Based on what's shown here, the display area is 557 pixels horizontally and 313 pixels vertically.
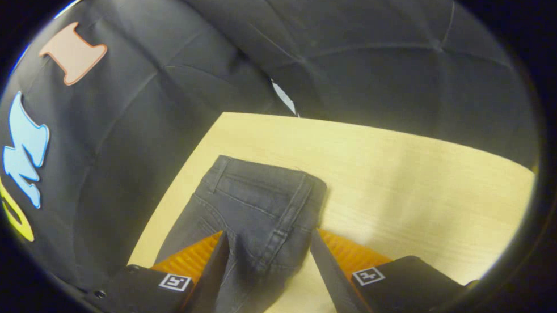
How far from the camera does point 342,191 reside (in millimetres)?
178

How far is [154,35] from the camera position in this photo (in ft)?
1.095

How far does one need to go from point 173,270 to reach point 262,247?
100 mm

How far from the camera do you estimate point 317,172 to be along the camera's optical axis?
0.209 meters

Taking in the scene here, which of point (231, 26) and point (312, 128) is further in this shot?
point (231, 26)

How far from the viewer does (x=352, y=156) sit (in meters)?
0.196

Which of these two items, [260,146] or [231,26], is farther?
[231,26]

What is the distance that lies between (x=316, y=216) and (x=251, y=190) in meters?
0.088

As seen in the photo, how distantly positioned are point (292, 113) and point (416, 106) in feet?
1.550

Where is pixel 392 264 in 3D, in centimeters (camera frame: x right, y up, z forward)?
(6.2, -6.4, 6.6)

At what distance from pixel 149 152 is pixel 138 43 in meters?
0.399

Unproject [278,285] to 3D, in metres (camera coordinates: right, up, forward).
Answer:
(0.003, -0.149, 0.142)

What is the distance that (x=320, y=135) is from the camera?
0.243 meters

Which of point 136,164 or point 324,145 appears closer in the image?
point 324,145

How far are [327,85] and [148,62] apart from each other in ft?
1.787

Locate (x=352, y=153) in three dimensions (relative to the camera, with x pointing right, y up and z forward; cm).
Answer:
(8.5, 0.3, 19.7)

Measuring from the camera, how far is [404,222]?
126mm

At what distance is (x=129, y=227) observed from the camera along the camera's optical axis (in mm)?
394

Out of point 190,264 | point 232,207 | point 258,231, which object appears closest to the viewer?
point 190,264

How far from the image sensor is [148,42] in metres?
0.337

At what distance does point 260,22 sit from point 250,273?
1.898ft

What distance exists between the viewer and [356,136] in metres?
0.209

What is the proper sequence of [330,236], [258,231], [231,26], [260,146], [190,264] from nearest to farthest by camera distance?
[190,264]
[330,236]
[258,231]
[260,146]
[231,26]
